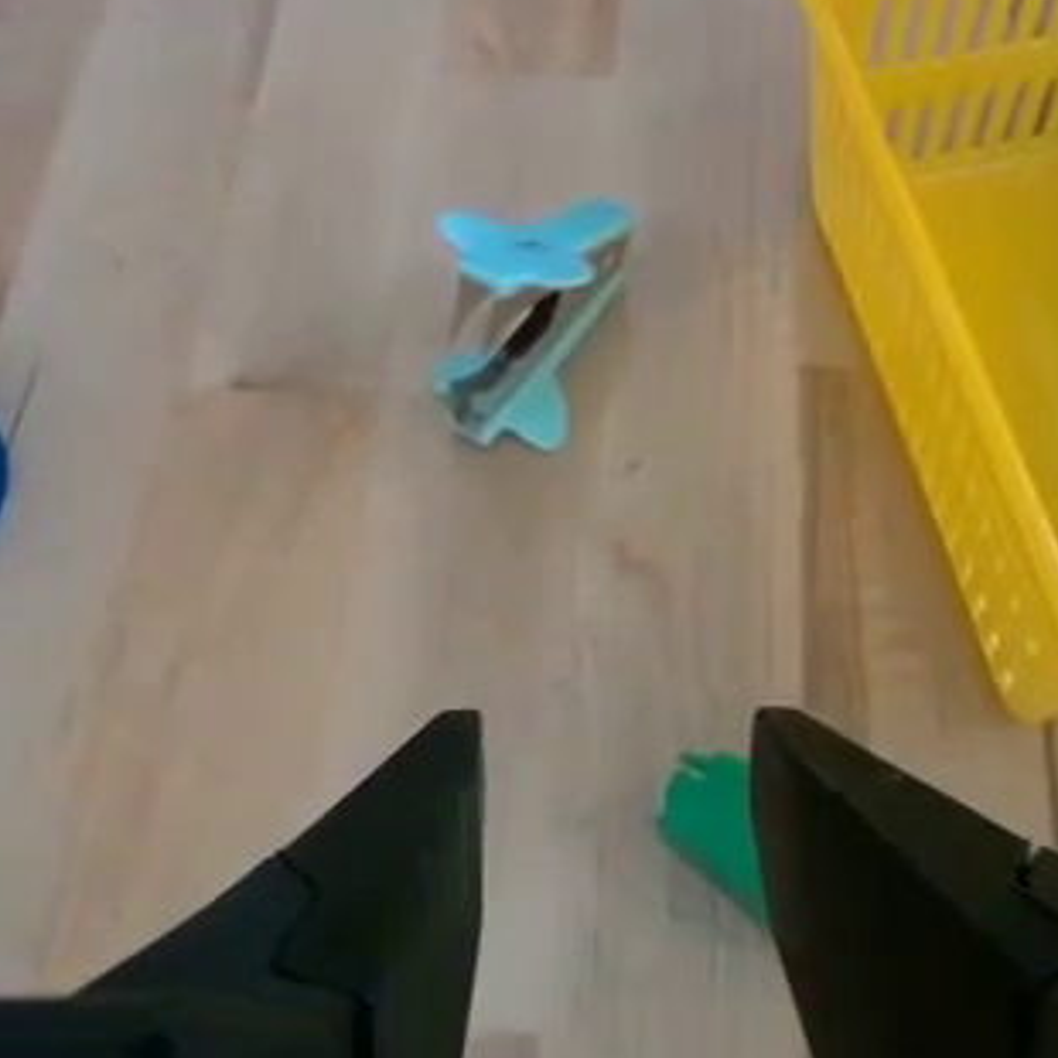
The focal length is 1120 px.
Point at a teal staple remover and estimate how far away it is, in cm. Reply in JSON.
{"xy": [537, 267], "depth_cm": 20.1}
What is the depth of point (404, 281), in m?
0.248
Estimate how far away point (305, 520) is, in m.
0.225
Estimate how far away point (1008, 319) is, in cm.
23.5
